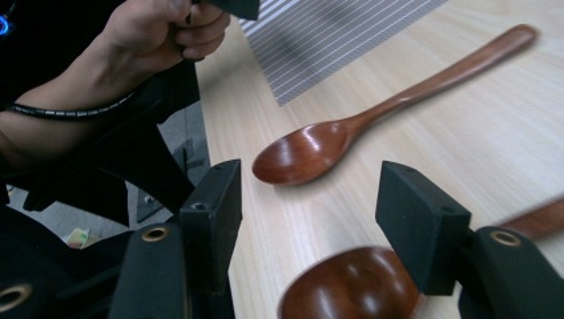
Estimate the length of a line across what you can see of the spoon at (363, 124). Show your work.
Actual size: about 17.9 cm
Opposite edges: (259, 177), (532, 40)
Apparent size = sqrt((532 - 259)^2 + (177 - 40)^2) = 305 px
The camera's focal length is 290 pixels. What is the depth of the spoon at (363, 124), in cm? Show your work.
Depth = focal length * actual size / apparent size = 290 * 17.9 / 305 = 17.0 cm
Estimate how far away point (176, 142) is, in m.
1.577
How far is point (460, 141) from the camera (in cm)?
15.5
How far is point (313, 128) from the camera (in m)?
0.196
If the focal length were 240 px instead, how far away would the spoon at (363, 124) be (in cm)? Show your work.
Depth = focal length * actual size / apparent size = 240 * 17.9 / 305 = 14.1 cm
